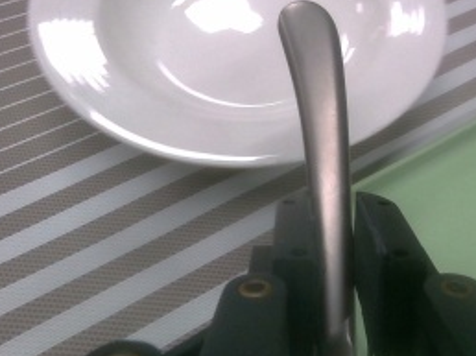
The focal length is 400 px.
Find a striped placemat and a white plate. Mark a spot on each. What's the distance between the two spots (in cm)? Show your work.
Striped placemat: pixel (78, 240), depth ~ 17.9 cm
White plate: pixel (161, 54), depth ~ 22.1 cm
Offset in the image plane ~ 10.2 cm
Depth offset = 22.1 - 17.9 = 4.2 cm
Distance = sqrt(offset in the image plane**2 + depth offset**2) = sqrt(10.2**2 + 4.2**2) = 11.0 cm
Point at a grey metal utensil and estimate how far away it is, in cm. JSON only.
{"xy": [307, 28], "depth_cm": 11.5}
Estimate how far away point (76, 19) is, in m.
0.199
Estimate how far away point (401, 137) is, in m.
0.215
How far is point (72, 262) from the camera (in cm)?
17.4
